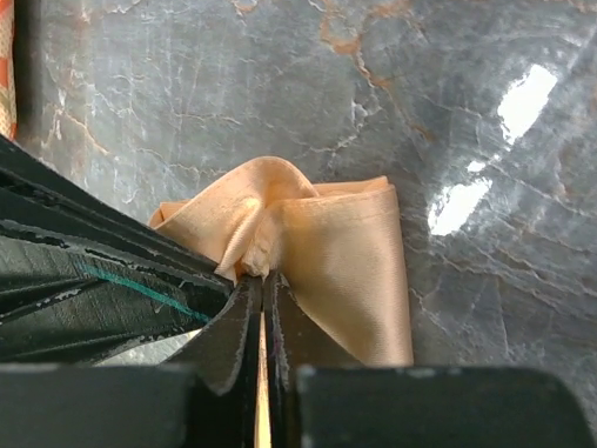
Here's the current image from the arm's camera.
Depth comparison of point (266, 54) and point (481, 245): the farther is point (266, 54).
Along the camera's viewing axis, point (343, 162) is 14.3 centimeters out.
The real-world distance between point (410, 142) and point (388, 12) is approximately 3.6 centimeters.
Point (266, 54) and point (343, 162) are 4.9 centimeters apart.
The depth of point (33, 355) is 11.4 centimeters.
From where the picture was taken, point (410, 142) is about 12.7 centimeters away.
